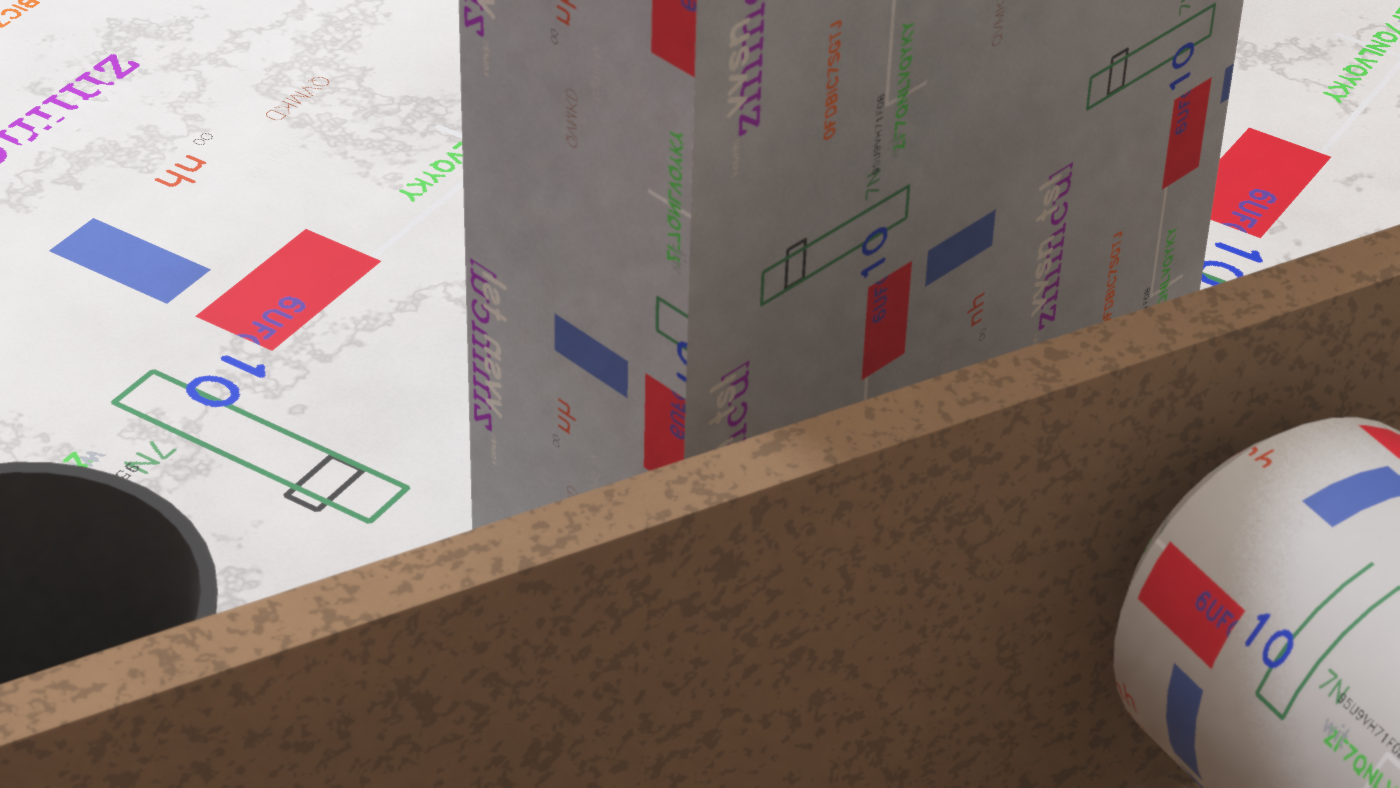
Comparing the spot at pixel 182,775 with the spot at pixel 456,168, the object at greater depth is the spot at pixel 456,168.
The spot at pixel 928,135 appears at a camera distance of 65.3 cm.
When the spot at pixel 723,606 and the spot at pixel 240,386 are compared by distance to the camera, the closer is the spot at pixel 723,606.
